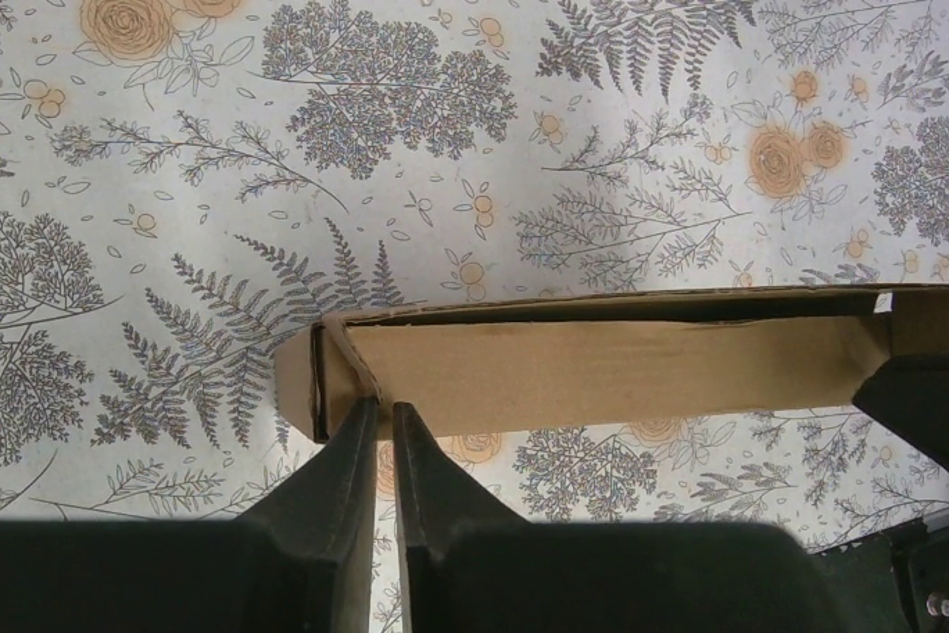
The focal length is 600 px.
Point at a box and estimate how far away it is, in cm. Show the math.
Location: (505, 367)
Edge pixels: (626, 294), (634, 421)
Size in pixels = sqrt((634 - 626)^2 + (421 - 294)^2) = 127 px
Actual size ≈ 3.7 cm
Distance = focal length * actual size / size in pixels = 600 * 3.7 / 127 = 17.5 cm
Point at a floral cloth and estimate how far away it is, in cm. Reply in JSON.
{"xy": [126, 179], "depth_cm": 26.4}
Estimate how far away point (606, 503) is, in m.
0.318
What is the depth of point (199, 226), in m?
0.271
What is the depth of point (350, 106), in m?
0.293
